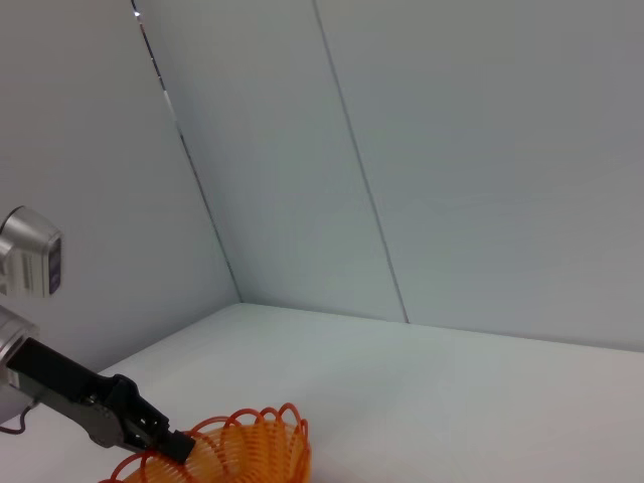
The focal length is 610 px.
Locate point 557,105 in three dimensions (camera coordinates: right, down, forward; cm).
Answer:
(17.1, -10.3, 45.9)

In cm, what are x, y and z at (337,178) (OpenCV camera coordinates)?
(1.0, -7.4, 70.0)

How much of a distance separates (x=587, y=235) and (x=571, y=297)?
2.44 inches

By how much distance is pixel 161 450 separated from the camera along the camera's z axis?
1.433 feet

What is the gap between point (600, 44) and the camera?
1.372 feet

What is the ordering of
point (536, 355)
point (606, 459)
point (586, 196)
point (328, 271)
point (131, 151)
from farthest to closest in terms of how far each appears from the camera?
1. point (131, 151)
2. point (328, 271)
3. point (536, 355)
4. point (586, 196)
5. point (606, 459)

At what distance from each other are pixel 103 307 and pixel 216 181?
254 mm

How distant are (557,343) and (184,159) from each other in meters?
0.657

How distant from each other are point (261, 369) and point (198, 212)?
14.95 inches

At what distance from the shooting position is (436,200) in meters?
0.592

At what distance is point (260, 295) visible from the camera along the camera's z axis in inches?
38.82

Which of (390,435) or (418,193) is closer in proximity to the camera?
(390,435)

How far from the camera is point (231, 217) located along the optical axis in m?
0.954

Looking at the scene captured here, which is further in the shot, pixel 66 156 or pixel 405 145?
pixel 66 156

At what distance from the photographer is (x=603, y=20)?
410 mm

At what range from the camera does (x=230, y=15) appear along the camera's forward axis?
0.736m

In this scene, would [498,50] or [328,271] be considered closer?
[498,50]

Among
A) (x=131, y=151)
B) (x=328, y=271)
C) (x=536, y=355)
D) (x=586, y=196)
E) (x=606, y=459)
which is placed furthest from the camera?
(x=131, y=151)

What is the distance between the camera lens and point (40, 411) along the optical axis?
809 millimetres

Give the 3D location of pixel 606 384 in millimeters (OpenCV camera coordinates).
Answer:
(210, 108, 466)

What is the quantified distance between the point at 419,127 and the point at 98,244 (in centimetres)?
55.6

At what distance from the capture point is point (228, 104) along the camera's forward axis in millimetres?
822

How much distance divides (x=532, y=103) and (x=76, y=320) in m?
0.710
